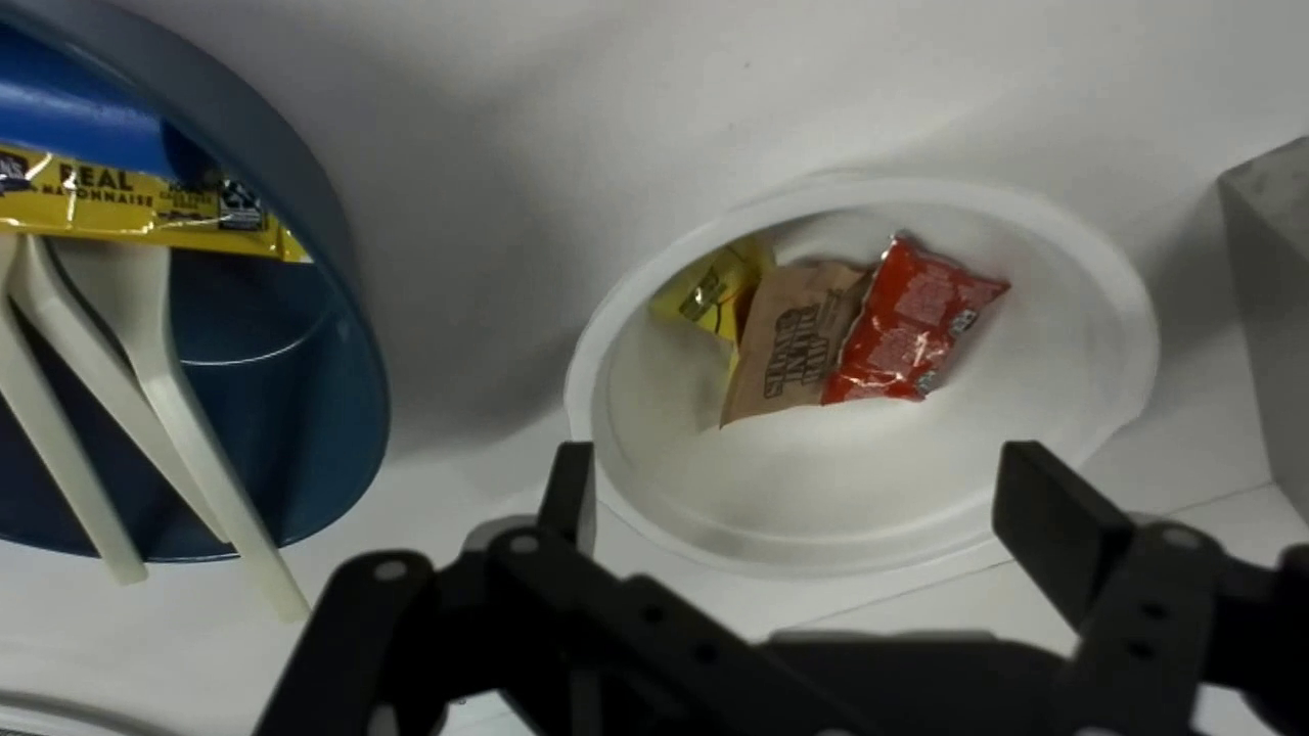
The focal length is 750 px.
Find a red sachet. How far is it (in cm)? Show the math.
Position in the image: (924, 303)
Edges: (884, 396), (951, 260)
Apparent size = sqrt((951 - 884)**2 + (396 - 260)**2) = 152 px
Real size ~ 4.9 cm
Distance = focal length * real size / apparent size = 750 * 4.9 / 152 = 24.2 cm
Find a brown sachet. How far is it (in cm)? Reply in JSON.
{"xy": [806, 303], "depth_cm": 22.8}
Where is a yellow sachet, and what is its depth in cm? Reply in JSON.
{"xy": [70, 197], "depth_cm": 19.4}
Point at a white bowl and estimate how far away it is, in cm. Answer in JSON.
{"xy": [815, 489], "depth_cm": 26.4}
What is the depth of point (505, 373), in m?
0.268
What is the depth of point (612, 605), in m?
0.093
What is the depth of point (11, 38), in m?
0.161
